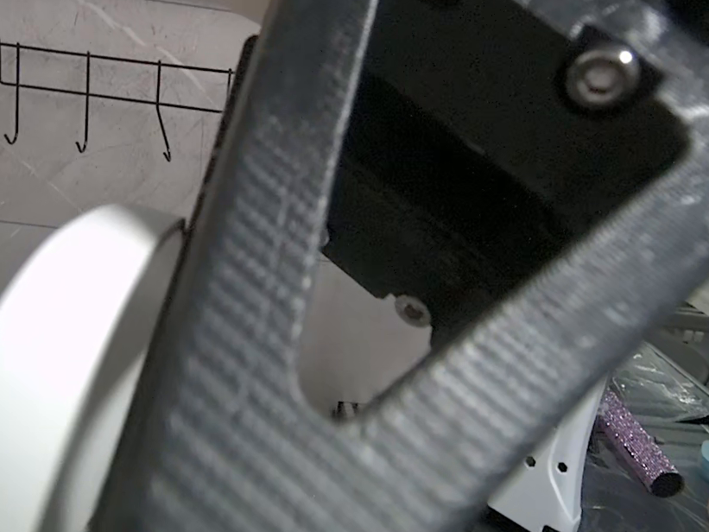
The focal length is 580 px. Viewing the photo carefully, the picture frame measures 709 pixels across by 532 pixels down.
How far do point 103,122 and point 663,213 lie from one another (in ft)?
2.041

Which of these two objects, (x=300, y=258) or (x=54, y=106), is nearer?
(x=300, y=258)

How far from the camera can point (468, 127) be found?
0.247 ft

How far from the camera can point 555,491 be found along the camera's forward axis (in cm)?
40.6

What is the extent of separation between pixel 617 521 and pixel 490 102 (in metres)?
0.725

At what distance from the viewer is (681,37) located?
0.226 feet

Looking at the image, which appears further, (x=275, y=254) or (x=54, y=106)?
(x=54, y=106)

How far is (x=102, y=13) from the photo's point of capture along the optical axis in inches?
21.39

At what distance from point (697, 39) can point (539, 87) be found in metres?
0.018

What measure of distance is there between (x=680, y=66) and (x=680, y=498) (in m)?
0.801

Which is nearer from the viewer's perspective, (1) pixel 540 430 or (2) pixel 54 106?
(1) pixel 540 430

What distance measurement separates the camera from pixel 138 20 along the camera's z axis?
21.79 inches

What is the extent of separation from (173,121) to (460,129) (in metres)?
0.579

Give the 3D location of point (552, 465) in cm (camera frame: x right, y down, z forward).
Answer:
(11.6, 11.0, 40.4)

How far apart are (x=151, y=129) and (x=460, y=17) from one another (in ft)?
1.944

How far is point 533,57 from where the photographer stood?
0.222 ft

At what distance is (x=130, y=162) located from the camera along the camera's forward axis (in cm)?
60.8

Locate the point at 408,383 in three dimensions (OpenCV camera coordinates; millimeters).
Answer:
(4, 8, 49)

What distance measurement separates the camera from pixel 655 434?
87.2 centimetres

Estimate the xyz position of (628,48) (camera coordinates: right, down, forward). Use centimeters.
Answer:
(2.9, -2.3, 6.6)

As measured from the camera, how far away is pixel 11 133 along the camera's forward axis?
1.871 feet
